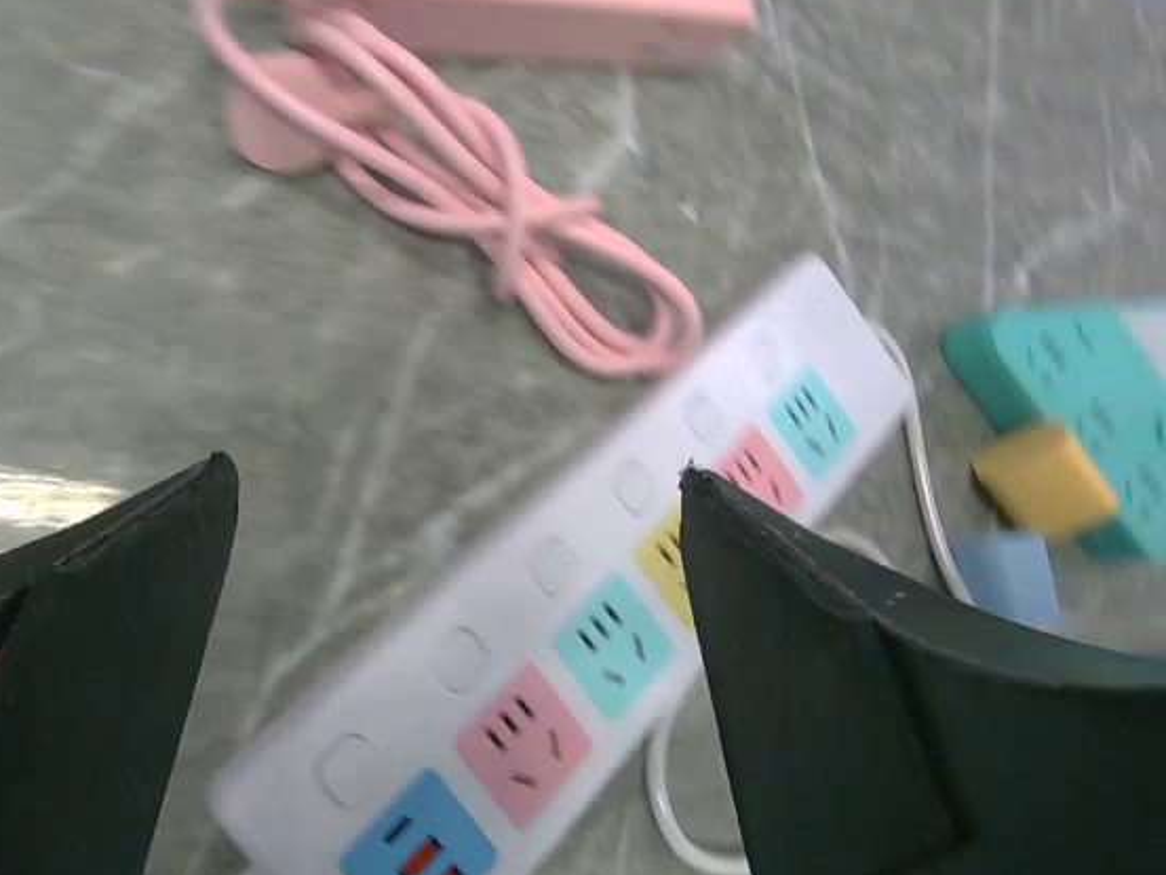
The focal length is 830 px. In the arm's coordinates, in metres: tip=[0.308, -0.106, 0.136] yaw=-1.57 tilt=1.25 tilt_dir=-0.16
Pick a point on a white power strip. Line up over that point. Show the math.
White power strip: pixel (441, 757)
Where the gripper would land: (294, 557)
Offset right in the picture: about 0.039 m
Offset up in the picture: about -0.055 m
Picture right, in the arm's axes = (cos(yaw), sin(yaw)) = (cos(-1.57), sin(-1.57)) = (0.001, -1.000)
Picture up, in the arm's axes = (-sin(yaw), cos(yaw)) = (1.000, 0.001)
Move = offset right * picture right + offset up * picture up = 0.039 * (0.001, -1.000) + (-0.055) * (1.000, 0.001) = (-0.055, -0.039) m
New position = tip + move = (0.308, -0.106) + (-0.055, -0.039) = (0.253, -0.145) m
Distance to move = sqrt((-0.055)^2 + (-0.039)^2) = 0.067 m
Lined up before the move (within 0.02 m)? 0.067 >= 0.02, so no
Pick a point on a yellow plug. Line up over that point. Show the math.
Yellow plug: pixel (1036, 473)
Where the gripper would land: (294, 557)
Offset right in the picture: about 0.324 m
Offset up in the picture: about 0.057 m
Picture right, in the arm's axes = (cos(yaw), sin(yaw)) = (cos(-1.57), sin(-1.57)) = (0.001, -1.000)
Picture up, in the arm's axes = (-sin(yaw), cos(yaw)) = (1.000, 0.001)
Move = offset right * picture right + offset up * picture up = 0.324 * (0.001, -1.000) + 0.057 * (1.000, 0.001) = (0.057, -0.324) m
New position = tip + move = (0.308, -0.106) + (0.057, -0.324) = (0.365, -0.430) m
Distance to move = sqrt(0.057^2 + (-0.324)^2) = 0.329 m
Lined up before the move (within 0.02 m)? 0.329 >= 0.02, so no
